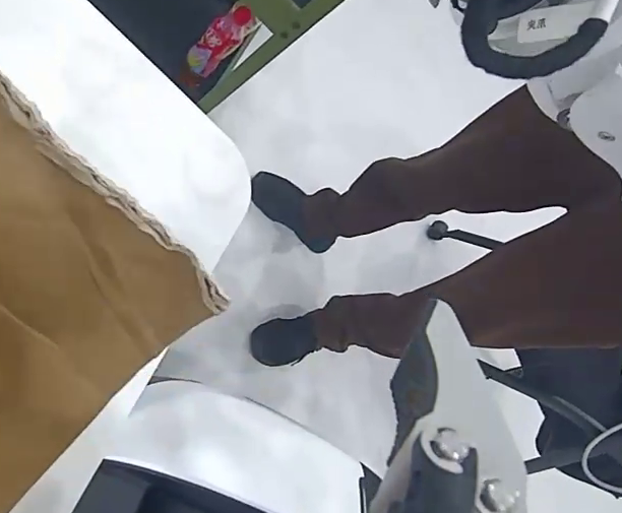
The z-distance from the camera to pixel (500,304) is 817 millimeters.
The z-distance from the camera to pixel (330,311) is 1143 millimeters.
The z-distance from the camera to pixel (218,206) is 404 millimeters.
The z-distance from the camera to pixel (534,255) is 770 millimeters.
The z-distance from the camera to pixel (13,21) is 308 millimeters.
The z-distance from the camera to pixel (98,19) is 354 millimeters.
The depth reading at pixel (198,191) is 394 millimeters.
